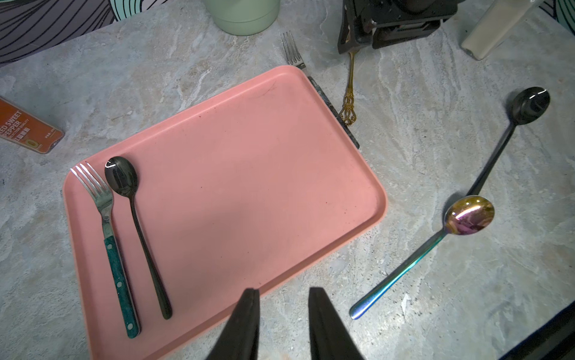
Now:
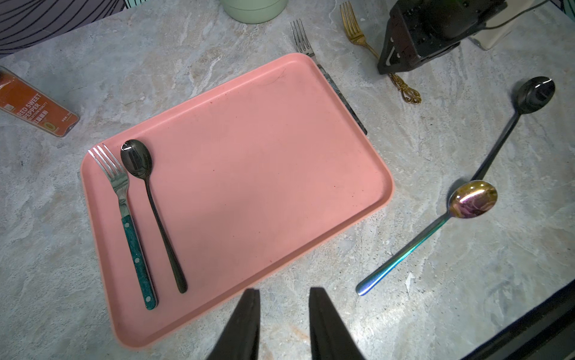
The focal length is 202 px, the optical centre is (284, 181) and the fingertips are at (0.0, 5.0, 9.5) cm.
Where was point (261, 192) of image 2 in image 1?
[250, 210]
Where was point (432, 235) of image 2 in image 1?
[428, 253]
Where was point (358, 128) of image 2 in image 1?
[350, 141]
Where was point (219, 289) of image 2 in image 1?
[206, 314]
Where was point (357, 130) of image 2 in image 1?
[349, 143]
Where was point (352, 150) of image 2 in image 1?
[344, 164]
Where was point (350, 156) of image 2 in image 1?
[342, 171]
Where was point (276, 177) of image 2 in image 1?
[266, 194]
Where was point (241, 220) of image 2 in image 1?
[230, 239]
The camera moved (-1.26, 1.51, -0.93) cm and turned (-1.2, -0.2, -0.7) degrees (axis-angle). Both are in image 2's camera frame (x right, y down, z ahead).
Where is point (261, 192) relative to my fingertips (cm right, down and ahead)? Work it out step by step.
In image 1: (250, 210)
Lens distortion: small, but non-square pixels can throw off triangulation
Depth by eye ≈ 27.9 cm
Right of the camera = (x - centre x) * depth / focal length = (261 - 284) * 27.9 / 202 = -3.2 cm
Down from the camera = (y - centre y) * depth / focal length = (192 - 181) * 27.9 / 202 = 1.5 cm
Offset = (right, down, depth) - fingertips = (-3.2, 1.5, 27.9) - (0.0, 5.0, 9.5) = (-3.2, -3.5, 18.4) cm
Between the fingers? no
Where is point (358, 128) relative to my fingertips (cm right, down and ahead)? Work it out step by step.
In image 1: (350, 141)
Lens distortion: small, but non-square pixels can throw off triangulation
Depth by eye ≈ 29.3 cm
Right of the camera ≈ 10.8 cm
Down from the camera ≈ -7.2 cm
Offset = (right, down, depth) - fingertips = (10.8, -7.2, 29.3) - (0.0, 5.0, 9.5) = (10.8, -12.2, 19.8) cm
Between the fingers? no
